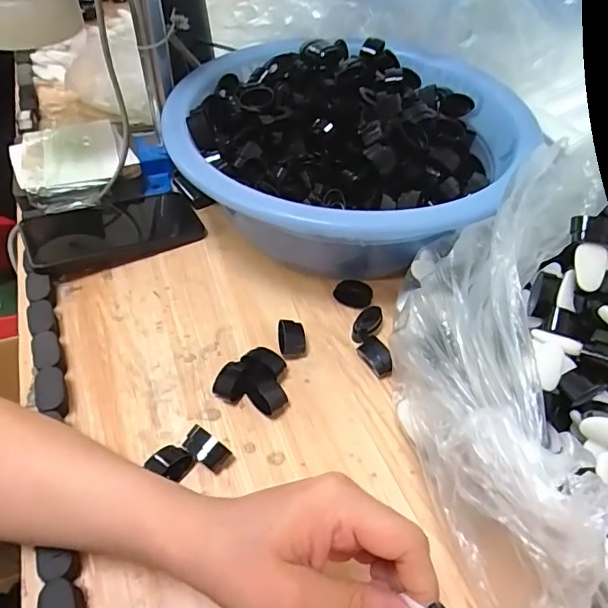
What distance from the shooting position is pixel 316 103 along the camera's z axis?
0.537 m

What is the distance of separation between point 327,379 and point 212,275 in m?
0.163

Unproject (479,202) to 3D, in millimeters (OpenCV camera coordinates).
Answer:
(137, -79, 381)

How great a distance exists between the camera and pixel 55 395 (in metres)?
0.354

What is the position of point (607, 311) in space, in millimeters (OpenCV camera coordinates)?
(206, 5, 332)

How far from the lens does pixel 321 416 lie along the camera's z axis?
0.372 metres

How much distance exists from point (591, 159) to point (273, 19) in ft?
1.416

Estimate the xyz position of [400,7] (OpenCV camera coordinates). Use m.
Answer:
(0.122, -0.374, 0.615)

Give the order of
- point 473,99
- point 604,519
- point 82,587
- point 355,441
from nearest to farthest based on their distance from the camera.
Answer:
point 604,519
point 82,587
point 355,441
point 473,99

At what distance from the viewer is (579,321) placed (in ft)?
1.173

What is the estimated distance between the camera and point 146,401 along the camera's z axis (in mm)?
376

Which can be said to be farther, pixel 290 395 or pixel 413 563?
pixel 290 395

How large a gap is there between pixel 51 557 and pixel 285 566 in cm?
16.1

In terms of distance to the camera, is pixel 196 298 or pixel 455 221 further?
pixel 196 298

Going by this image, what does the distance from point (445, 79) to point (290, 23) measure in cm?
20.5

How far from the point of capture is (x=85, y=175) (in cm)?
51.7

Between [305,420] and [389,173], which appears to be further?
[389,173]

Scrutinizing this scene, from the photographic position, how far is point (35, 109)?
0.656 meters

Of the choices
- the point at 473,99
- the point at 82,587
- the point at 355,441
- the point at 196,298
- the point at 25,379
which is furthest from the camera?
the point at 473,99

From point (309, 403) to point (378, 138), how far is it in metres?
0.277

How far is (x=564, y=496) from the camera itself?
0.207 meters

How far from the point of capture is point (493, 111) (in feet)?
1.725

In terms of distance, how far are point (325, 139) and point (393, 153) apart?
0.280 ft
